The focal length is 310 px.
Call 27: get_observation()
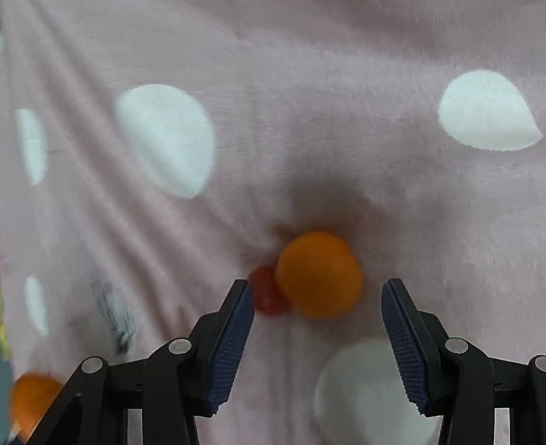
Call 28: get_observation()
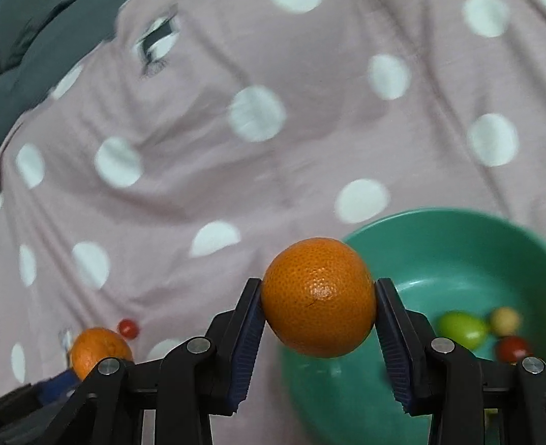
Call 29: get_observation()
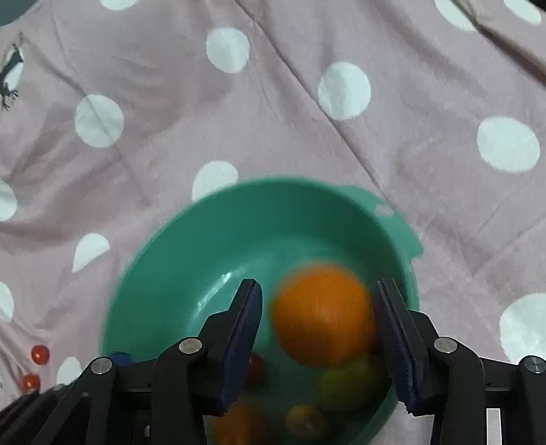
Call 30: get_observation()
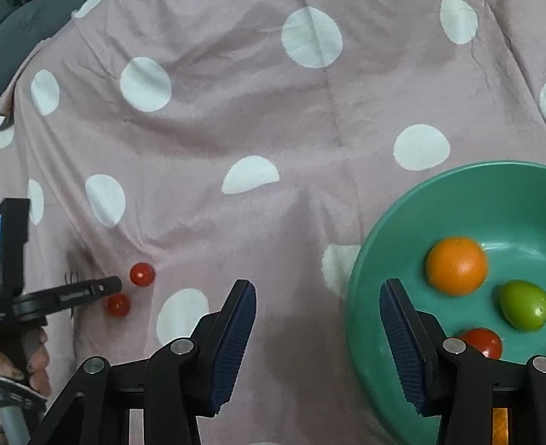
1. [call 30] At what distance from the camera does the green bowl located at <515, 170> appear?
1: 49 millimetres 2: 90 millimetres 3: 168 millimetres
3
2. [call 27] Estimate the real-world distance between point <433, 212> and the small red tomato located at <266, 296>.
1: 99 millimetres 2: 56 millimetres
1
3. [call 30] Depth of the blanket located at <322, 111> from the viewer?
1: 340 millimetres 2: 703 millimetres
1
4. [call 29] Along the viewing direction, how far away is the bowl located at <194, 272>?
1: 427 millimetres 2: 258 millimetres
2
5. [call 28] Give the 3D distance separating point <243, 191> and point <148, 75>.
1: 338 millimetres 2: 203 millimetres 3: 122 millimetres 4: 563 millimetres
2
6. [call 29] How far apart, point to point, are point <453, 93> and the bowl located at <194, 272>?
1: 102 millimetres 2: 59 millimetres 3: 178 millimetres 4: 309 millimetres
4
